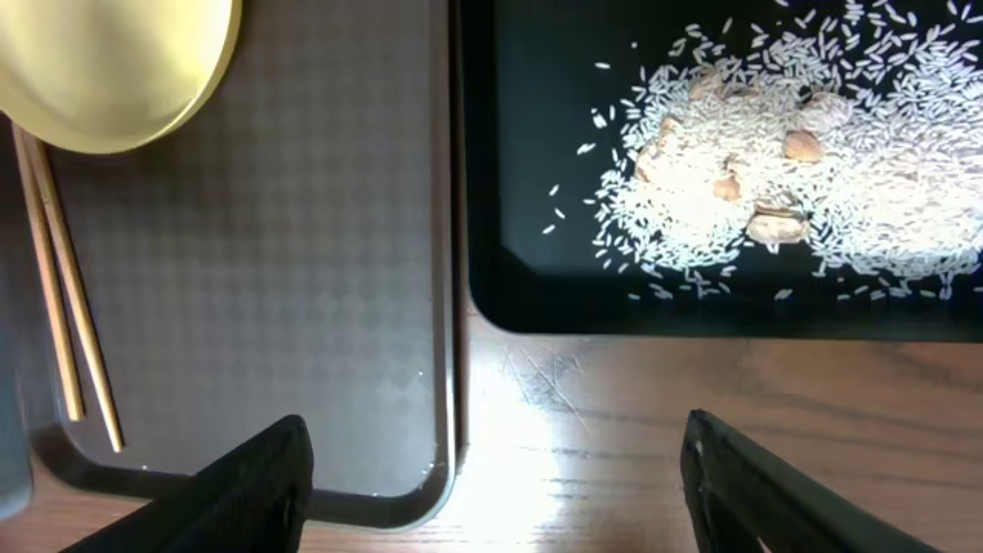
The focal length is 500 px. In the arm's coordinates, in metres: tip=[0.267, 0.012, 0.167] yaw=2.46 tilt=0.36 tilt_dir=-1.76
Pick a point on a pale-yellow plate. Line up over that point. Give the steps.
Pale-yellow plate: at (114, 63)
Going straight down, the gripper lands at: (545, 303)
Offset right in the image: about -0.256 m
Offset up in the image: about 0.135 m
Image right, in the arm's axes = (cos(yaw), sin(yaw)) = (cos(2.46), sin(2.46)) = (-0.777, 0.630)
Image up, in the arm's axes = (-sin(yaw), cos(yaw)) = (-0.630, -0.777)
Move = offset right * image right + offset up * image up = -0.256 * (-0.777, 0.630) + 0.135 * (-0.630, -0.777) = (0.114, -0.266) m
Target = tip + move = (0.267, 0.012) + (0.114, -0.266) = (0.381, -0.254) m
Distance to move = sqrt(0.114^2 + (-0.266)^2) = 0.289 m
Already lined up (within 0.02 m)? 0.289 >= 0.02, so no
